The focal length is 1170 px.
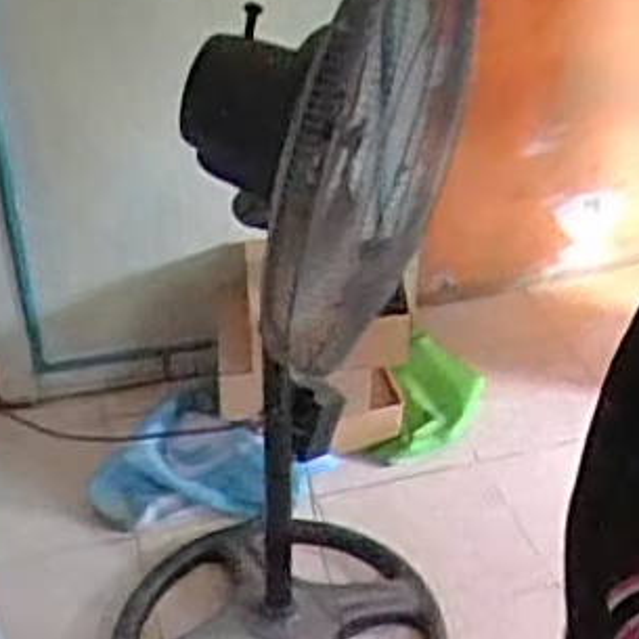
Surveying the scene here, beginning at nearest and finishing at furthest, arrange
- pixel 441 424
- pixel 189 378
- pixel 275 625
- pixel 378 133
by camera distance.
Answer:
pixel 378 133, pixel 275 625, pixel 441 424, pixel 189 378

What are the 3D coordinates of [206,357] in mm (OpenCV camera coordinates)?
(-218, 73, 2267)

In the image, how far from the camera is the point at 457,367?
6.994 ft

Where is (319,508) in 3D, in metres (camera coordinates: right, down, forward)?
(0.000, 0.305, 1.877)

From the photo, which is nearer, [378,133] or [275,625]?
[378,133]

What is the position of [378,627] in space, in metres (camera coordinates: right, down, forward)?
(0.086, 0.454, 1.702)

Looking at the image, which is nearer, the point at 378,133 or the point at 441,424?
the point at 378,133

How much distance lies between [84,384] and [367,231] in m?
1.094

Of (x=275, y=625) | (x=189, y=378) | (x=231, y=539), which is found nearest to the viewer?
(x=275, y=625)

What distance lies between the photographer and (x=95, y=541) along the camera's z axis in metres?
1.845

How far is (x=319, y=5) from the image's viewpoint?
1.567 meters

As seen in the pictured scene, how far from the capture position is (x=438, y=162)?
4.264 ft

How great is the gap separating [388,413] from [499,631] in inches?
17.11

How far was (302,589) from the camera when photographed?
5.626 ft

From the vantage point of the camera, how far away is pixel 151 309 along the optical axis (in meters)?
2.214

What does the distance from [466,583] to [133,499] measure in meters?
0.557

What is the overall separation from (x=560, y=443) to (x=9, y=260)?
39.48 inches

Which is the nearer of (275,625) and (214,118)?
(214,118)

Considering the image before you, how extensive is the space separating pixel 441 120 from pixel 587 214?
1.162m

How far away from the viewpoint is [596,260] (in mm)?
2400

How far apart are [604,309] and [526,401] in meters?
0.419

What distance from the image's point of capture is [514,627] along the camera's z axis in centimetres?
173.2

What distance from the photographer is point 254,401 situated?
1.930 m
